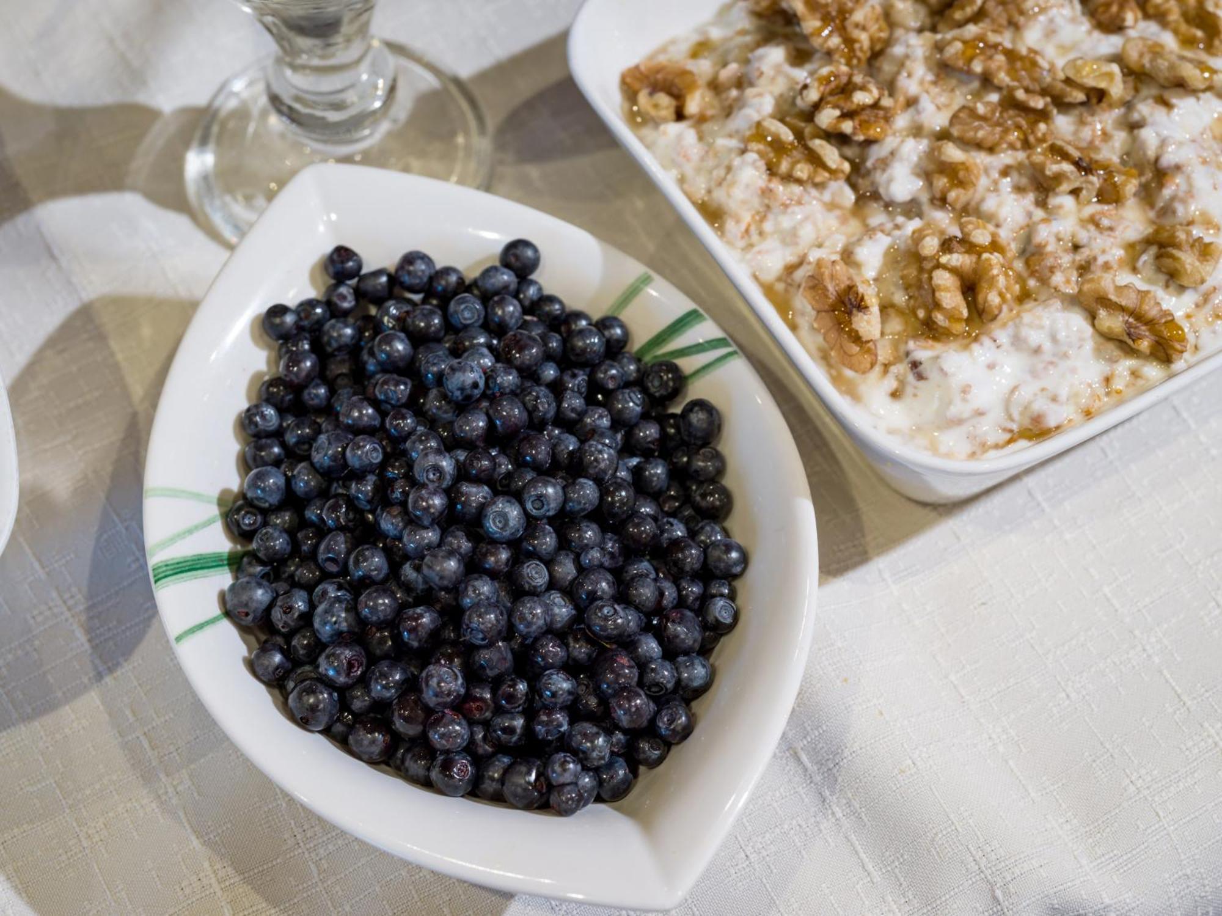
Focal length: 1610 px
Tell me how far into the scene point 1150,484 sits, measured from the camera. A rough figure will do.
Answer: The depth at point 1150,484 is 0.35m.
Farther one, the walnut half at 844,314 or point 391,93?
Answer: Measured from the camera, the farther of the walnut half at 844,314 and point 391,93 is point 391,93.
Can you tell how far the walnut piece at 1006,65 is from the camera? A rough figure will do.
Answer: Looking through the camera, the walnut piece at 1006,65 is about 0.34m away.
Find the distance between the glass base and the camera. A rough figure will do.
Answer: The glass base is at a depth of 0.38m.
